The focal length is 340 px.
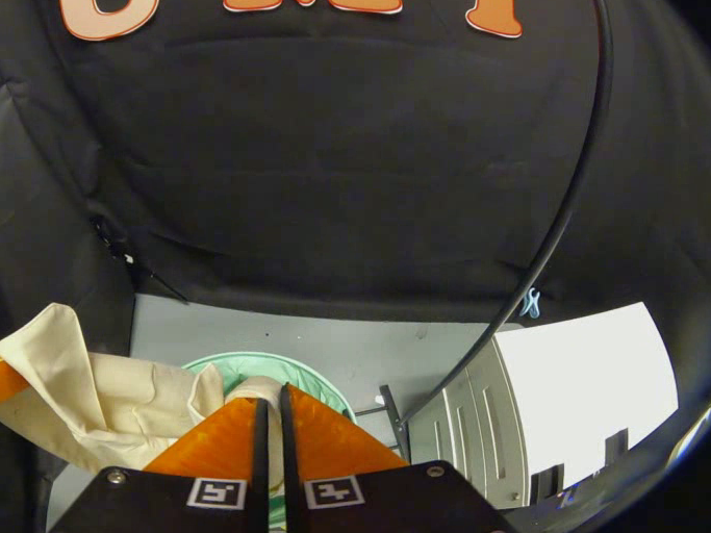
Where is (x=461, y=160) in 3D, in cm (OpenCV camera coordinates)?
(27.7, -28.2, 76.0)

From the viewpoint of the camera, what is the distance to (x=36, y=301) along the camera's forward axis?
0.59 meters

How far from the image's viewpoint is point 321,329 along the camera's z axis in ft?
3.95

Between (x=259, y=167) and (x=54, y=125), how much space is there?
0.57 meters

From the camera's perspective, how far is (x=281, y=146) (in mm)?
685

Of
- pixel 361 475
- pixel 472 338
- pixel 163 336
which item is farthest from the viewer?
pixel 472 338

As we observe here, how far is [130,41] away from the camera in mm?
421

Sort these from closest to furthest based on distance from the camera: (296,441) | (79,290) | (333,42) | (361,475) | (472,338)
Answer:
1. (361,475)
2. (296,441)
3. (333,42)
4. (79,290)
5. (472,338)

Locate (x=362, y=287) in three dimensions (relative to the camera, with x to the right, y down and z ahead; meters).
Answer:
(0.026, 0.080, 1.097)

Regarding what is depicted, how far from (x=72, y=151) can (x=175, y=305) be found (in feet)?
2.51

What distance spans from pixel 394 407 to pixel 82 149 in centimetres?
131.1

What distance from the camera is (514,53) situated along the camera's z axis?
0.56 m

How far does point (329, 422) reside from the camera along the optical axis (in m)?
0.11

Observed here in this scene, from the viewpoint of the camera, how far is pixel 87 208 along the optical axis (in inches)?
28.05

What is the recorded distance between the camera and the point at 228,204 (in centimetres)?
79.0

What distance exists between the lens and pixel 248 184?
75.2cm

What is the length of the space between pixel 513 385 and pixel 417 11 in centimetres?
82.4

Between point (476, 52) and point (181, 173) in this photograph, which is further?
point (181, 173)

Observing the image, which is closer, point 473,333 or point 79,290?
point 79,290

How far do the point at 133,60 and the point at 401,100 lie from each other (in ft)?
1.95

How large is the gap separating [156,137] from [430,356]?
3.925 feet

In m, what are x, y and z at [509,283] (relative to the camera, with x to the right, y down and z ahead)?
(0.593, 0.082, 1.170)
